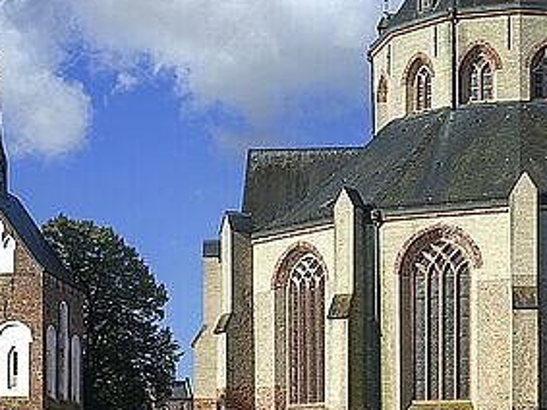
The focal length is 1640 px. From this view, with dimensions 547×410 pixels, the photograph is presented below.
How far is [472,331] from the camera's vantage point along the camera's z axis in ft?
163

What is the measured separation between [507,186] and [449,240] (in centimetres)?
245

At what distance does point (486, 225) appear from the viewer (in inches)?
1960

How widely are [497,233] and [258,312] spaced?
1012 cm

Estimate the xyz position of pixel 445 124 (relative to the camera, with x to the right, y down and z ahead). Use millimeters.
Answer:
(5894, -2751, 55873)

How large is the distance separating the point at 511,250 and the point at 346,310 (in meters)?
5.39

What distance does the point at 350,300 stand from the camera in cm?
5039

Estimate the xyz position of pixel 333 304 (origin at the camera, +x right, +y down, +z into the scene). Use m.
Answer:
(1.86, 3.08, 50.67)

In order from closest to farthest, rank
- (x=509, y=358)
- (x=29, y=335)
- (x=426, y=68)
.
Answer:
(x=509, y=358) → (x=426, y=68) → (x=29, y=335)

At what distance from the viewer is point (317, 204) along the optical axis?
181ft

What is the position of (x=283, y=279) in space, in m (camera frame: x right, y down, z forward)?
(0.33, 2.49, 54.86)

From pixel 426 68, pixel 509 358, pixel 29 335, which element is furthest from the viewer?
pixel 29 335

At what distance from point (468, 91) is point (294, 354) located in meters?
11.2

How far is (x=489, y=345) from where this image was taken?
49.2 metres

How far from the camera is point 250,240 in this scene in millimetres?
56704

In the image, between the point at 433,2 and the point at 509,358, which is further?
the point at 433,2

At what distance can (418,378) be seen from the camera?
166 feet

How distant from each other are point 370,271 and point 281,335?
5040mm

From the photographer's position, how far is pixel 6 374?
260 ft

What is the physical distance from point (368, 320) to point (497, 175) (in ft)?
20.0

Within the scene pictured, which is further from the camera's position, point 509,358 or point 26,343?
point 26,343

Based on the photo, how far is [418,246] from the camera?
167 ft
